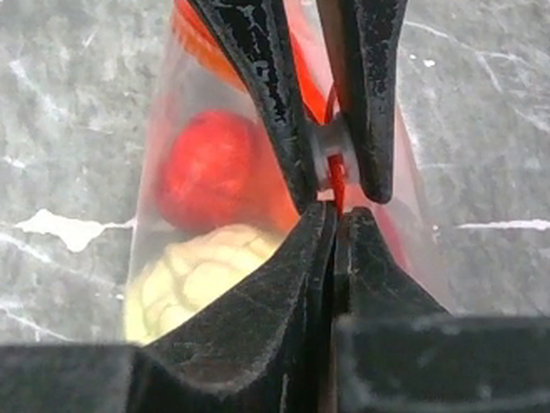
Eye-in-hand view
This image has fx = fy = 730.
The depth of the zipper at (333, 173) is 14.9 cm.
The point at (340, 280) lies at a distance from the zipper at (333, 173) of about 5.1 cm.
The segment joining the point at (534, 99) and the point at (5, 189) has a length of 30.1 cm.
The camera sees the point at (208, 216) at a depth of 31.1 cm.
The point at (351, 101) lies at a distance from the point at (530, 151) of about 31.4 cm.
